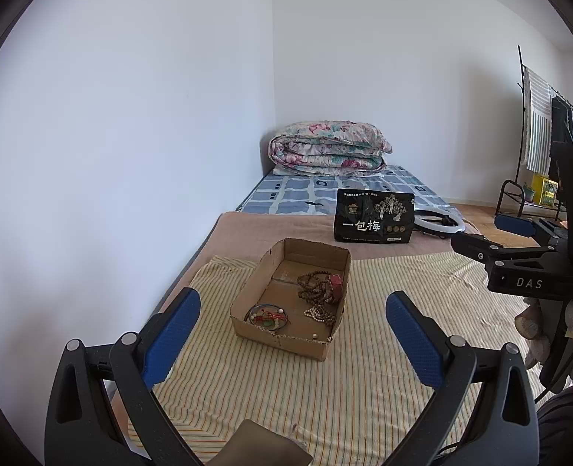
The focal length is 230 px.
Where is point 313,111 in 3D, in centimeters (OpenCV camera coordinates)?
(20.7, -92.8, 156.6)

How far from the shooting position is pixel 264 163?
1.39 metres

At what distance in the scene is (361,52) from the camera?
4.168ft

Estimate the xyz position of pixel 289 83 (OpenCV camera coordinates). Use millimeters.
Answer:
(15, -1136, 1476)

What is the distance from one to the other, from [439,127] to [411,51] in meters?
0.69

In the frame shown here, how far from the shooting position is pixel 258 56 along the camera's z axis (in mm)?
1026

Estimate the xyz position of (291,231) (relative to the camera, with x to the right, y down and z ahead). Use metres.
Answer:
(0.015, -0.004, 0.703)

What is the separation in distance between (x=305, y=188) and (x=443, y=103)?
1.51 metres

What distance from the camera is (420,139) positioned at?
5.049 feet

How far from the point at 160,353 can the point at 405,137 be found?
1974 millimetres

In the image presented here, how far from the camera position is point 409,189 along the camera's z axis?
1.12m

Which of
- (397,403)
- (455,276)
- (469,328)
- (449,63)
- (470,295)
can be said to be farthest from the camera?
(449,63)

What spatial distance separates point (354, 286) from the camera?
0.48 m

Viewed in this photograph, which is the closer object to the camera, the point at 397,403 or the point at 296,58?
the point at 397,403

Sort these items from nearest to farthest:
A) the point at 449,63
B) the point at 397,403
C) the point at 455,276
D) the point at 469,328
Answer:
the point at 397,403 < the point at 469,328 < the point at 455,276 < the point at 449,63

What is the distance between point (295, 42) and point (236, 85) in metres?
1.00

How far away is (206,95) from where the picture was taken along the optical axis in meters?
0.58

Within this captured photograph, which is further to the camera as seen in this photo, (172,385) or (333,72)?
(333,72)

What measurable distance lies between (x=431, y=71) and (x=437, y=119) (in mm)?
427

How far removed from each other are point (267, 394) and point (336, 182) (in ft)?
3.63

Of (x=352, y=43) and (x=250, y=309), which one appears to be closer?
(x=250, y=309)

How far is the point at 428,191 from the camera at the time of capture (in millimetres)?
1103

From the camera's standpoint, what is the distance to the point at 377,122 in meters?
1.54
